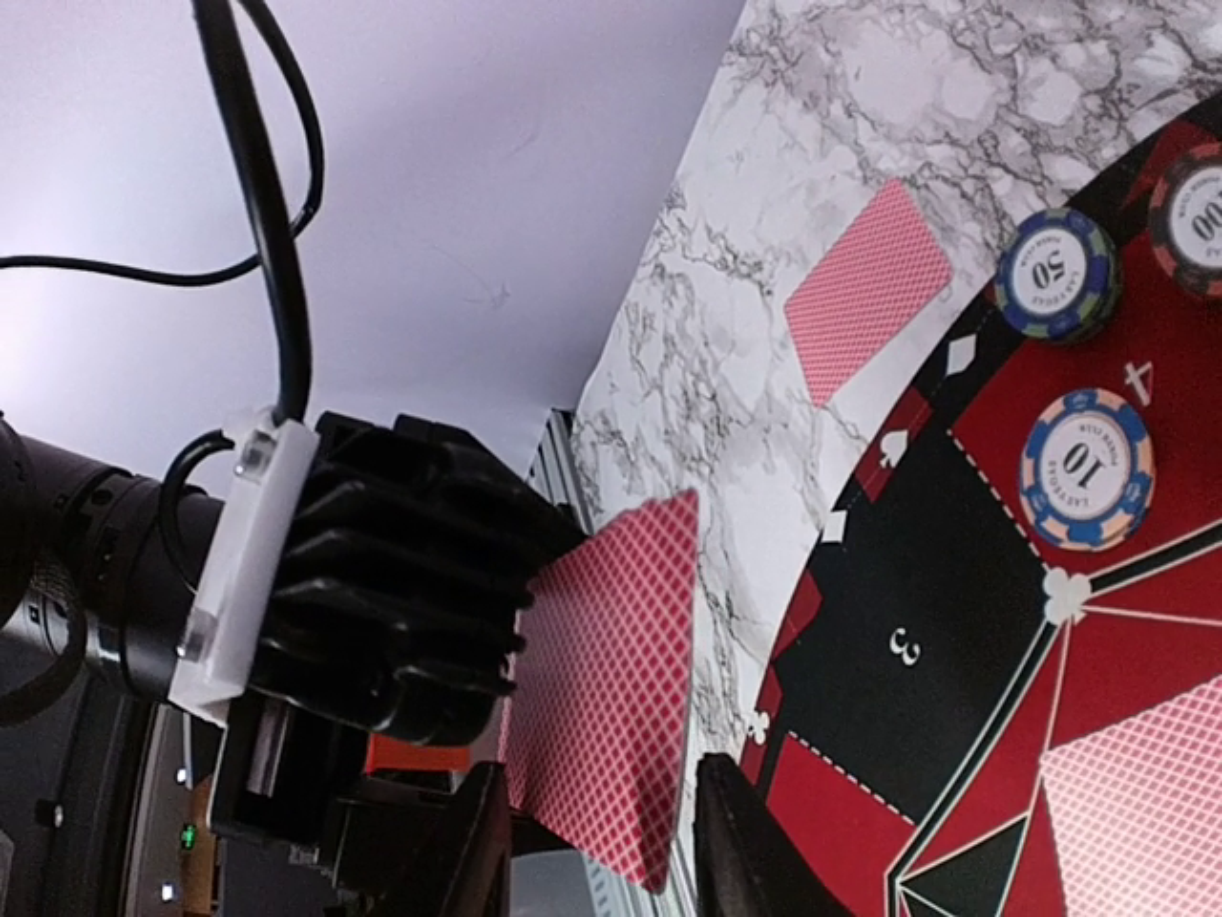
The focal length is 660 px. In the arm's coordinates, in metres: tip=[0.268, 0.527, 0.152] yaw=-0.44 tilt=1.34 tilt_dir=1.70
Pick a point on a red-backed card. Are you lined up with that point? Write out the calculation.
Red-backed card: at (884, 268)
Spot straight below the gripper: (1051, 730)
Gap right in the image ~ -0.016 m
Gap up in the image ~ 0.180 m
Image right, in the arm's axes = (cos(yaw), sin(yaw)) = (cos(-0.44), sin(-0.44)) = (0.905, -0.426)
Image up, in the arm's axes = (-sin(yaw), cos(yaw)) = (0.426, 0.905)
Move = gap right * image right + gap up * image up = -0.016 * (0.905, -0.426) + 0.180 * (0.426, 0.905) = (0.062, 0.170) m
Target = tip + move = (0.268, 0.527) + (0.062, 0.170) = (0.330, 0.697) m
Distance to move = sqrt(0.062**2 + 0.170**2) = 0.181 m
Lined up (within 0.02 m)? 0.181 >= 0.02, so no
